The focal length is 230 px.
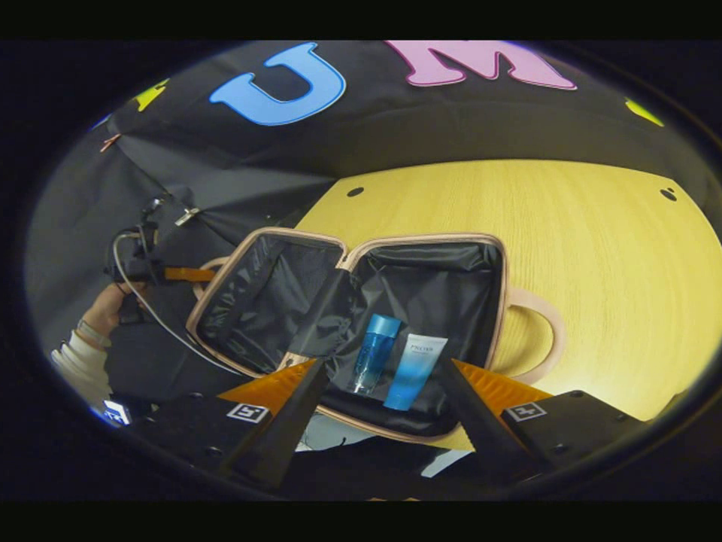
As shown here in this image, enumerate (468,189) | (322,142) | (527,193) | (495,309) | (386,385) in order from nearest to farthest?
(495,309) → (386,385) → (527,193) → (468,189) → (322,142)

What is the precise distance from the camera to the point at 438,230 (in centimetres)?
39.9

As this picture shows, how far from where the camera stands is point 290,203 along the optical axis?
28.53 inches

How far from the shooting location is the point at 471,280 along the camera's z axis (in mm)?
282

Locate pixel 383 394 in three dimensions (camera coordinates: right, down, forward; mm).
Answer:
(26, 174, 245)

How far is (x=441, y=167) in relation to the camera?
51.5 centimetres

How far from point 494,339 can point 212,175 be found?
76.8cm

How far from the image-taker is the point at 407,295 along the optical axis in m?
0.314

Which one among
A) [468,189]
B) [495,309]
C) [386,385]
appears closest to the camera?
[495,309]

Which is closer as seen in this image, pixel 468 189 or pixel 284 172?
pixel 468 189

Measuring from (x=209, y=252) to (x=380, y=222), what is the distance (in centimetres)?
63.3

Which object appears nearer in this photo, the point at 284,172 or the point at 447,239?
the point at 447,239

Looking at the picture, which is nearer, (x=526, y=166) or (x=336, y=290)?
(x=336, y=290)

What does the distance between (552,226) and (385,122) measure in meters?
0.480

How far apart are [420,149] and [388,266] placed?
42.3 centimetres

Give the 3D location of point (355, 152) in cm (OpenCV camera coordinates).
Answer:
(-2.4, -41.3, 60.1)

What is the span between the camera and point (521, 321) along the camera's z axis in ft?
0.725

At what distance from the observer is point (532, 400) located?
2.50 inches

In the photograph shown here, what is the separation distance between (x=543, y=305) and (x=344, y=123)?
65.0cm

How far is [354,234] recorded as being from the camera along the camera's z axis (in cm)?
52.8

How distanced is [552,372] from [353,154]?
2.455 feet

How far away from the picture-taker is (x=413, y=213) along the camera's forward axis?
45.8 centimetres

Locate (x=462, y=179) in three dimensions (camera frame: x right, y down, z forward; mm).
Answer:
(226, -244, 441)
